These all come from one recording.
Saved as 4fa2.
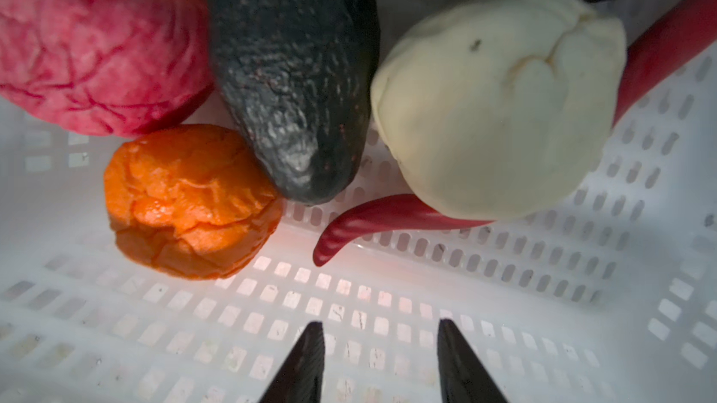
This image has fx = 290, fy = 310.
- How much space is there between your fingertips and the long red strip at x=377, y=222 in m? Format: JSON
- {"estimate_m": 0.055}
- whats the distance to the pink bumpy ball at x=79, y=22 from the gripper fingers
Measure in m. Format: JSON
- {"estimate_m": 0.126}
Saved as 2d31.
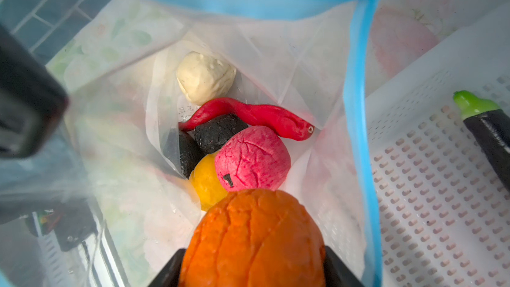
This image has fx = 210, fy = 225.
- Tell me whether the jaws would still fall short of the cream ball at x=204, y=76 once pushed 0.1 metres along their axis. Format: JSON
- {"estimate": true}
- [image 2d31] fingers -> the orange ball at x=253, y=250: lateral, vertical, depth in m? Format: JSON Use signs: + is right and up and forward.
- {"right_m": 0.002, "up_m": 0.025, "forward_m": -0.015}
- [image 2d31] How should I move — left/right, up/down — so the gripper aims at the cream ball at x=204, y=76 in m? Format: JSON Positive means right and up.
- {"right_m": -0.056, "up_m": 0.037}
